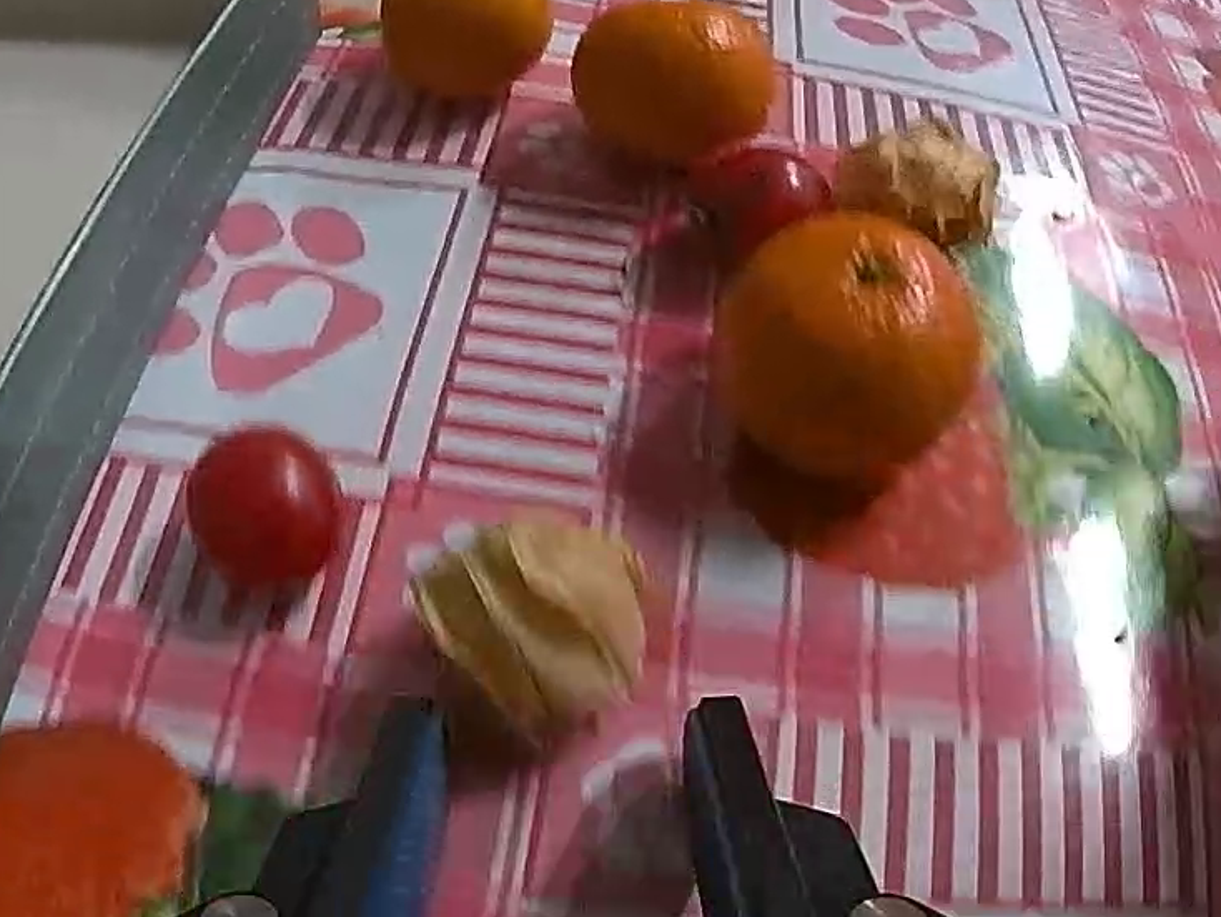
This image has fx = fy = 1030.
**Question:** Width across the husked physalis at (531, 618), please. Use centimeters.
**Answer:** 2.6 centimeters

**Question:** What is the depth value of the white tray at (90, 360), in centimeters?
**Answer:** 13.3 centimeters

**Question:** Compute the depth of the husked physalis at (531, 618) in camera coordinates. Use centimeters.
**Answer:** 11.8 centimeters

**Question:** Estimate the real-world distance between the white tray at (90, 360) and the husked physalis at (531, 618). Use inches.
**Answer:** 2.8 inches

